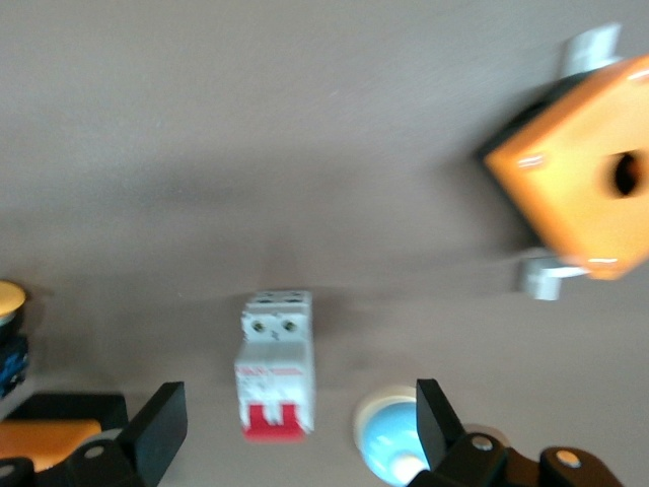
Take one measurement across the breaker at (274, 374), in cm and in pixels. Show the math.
Real size ≈ 9.4 cm
Edges: (271, 290), (277, 440)
Size in the image = √((277 − 271)² + (440 − 290)²) = 150 px
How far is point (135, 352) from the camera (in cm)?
29.3
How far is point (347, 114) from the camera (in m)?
0.239
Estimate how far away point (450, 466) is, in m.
0.094
